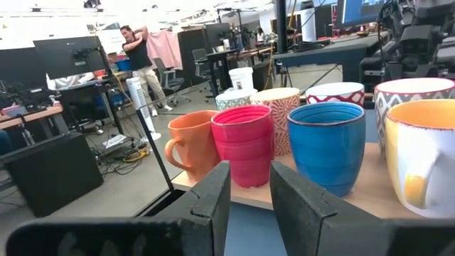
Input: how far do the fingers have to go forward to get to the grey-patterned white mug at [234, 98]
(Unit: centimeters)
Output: About 32.1 cm.
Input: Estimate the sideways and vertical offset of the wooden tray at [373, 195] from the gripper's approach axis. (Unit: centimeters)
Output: Right: 16.2 cm / down: 11.2 cm.
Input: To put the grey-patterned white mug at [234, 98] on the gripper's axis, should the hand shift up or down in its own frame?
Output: Down.
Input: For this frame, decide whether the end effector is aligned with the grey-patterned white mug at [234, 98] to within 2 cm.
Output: Nope.
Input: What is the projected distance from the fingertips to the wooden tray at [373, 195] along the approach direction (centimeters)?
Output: About 13.5 cm.
